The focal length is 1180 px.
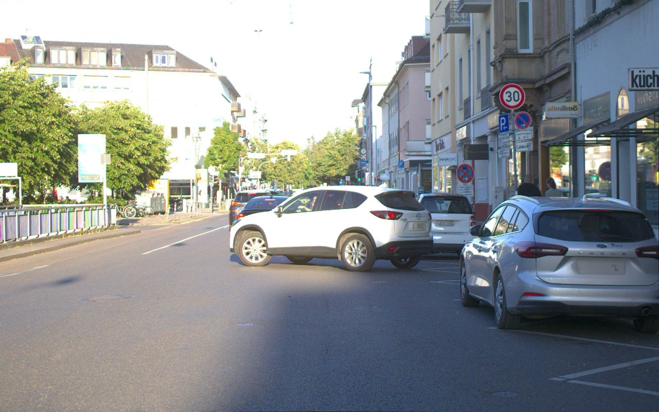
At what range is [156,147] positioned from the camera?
75.6 meters

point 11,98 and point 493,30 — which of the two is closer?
point 493,30

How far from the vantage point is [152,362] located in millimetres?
10284

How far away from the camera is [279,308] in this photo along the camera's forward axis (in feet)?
49.6

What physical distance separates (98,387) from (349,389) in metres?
1.90

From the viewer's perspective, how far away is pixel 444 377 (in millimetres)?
9521

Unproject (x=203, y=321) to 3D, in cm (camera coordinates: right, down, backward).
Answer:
(-143, 137, -1360)

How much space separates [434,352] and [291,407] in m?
3.13

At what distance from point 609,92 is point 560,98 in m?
5.63

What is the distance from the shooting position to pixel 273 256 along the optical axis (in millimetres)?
24383

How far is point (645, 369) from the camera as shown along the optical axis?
10.3m

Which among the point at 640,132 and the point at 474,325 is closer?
the point at 474,325

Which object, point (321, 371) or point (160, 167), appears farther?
point (160, 167)

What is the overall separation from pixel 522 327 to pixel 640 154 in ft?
44.8

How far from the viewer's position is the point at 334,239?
76.0 feet

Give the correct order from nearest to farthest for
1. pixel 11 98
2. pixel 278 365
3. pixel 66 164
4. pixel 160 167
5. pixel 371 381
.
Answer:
1. pixel 371 381
2. pixel 278 365
3. pixel 11 98
4. pixel 66 164
5. pixel 160 167

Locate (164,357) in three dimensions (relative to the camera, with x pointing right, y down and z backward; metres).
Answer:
(-1.48, 1.41, -10.71)

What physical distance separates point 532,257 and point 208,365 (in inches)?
153

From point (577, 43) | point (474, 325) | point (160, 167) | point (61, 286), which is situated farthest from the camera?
point (160, 167)

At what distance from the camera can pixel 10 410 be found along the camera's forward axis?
8005mm

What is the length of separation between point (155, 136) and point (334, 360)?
67.9m

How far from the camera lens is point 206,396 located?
8.56 metres

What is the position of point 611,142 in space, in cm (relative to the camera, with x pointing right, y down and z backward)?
(652, -135, -2695)
